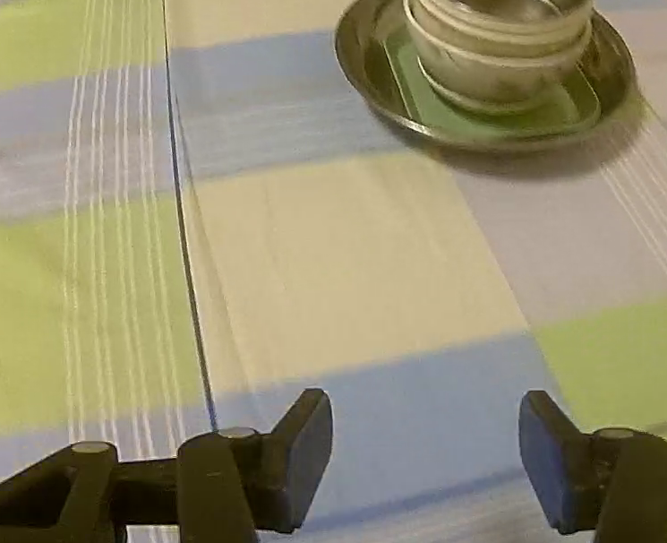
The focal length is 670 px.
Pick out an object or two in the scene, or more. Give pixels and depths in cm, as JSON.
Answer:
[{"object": "green rectangular dish", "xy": [568, 109], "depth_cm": 44.9}, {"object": "round steel plate", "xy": [372, 77], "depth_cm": 44.2}]

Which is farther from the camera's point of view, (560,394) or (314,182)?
(314,182)

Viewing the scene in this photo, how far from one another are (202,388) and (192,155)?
168 mm

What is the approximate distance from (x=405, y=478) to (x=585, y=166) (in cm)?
24.6

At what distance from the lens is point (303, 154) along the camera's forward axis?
1.420ft

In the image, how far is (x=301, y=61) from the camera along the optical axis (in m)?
0.49

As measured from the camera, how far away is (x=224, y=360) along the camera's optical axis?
35.0cm

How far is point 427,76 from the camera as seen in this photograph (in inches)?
17.26

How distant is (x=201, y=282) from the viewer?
378mm

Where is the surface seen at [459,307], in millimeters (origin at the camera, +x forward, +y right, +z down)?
(363, 69, 20)

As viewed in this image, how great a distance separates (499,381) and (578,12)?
228 millimetres

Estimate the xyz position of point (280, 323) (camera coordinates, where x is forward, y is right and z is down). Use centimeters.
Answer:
(36.1, -2.9, 2.8)

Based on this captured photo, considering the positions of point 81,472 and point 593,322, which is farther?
point 593,322

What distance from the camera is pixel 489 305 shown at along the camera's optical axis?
1.187 ft

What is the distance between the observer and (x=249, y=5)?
0.54 m

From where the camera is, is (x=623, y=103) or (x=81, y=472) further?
(x=623, y=103)

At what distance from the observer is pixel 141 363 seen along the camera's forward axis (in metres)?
0.35

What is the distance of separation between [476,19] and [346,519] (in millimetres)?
285
